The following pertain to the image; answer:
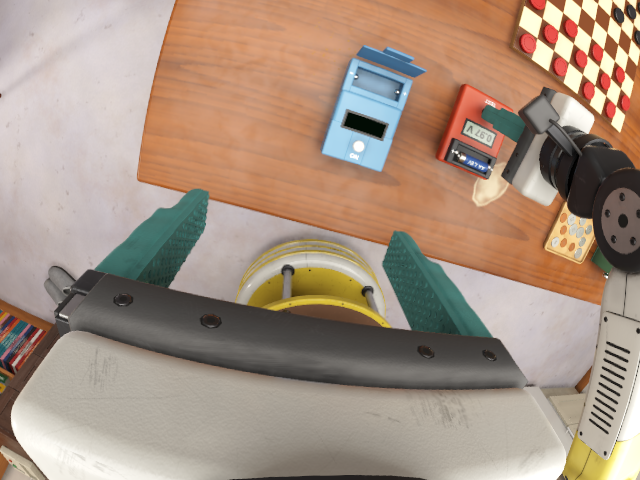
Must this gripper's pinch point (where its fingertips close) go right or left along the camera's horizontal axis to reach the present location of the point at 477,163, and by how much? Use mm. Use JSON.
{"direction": "right", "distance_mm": 224}

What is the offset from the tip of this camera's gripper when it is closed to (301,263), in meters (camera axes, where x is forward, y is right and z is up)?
(0.927, -0.051, -0.086)

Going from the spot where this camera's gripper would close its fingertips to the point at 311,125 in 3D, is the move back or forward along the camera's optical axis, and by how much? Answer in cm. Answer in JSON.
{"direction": "forward", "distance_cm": 21.7}

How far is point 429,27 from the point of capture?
1.155ft

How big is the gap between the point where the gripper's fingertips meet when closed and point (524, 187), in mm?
233

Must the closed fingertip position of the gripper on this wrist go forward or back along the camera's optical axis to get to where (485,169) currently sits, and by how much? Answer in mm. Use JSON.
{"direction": "forward", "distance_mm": 218}

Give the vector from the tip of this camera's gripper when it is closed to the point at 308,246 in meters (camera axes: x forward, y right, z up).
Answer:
(0.987, -0.029, -0.029)

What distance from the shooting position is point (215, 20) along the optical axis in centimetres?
33.4

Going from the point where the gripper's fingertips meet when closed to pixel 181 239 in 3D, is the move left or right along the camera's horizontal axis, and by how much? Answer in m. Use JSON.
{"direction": "left", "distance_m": 0.048}

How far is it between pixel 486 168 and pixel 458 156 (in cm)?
4.6

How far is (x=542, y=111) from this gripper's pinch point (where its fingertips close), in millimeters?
199

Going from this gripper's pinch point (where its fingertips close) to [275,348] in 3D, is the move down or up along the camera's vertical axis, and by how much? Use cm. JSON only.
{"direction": "down", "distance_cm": 2.8}

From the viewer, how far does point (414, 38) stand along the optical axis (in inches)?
14.12

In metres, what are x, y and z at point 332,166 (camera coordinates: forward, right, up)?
(0.427, 0.017, 0.097)

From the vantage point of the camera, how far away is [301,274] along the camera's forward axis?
112.8 cm

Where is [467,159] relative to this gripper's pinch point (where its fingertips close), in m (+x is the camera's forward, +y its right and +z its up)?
(0.212, 0.208, 0.101)

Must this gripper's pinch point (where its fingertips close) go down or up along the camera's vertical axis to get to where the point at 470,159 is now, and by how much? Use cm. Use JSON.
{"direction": "up", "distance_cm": 10.1}

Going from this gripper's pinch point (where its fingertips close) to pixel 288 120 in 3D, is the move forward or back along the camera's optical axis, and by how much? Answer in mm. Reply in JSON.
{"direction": "forward", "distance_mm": 213}
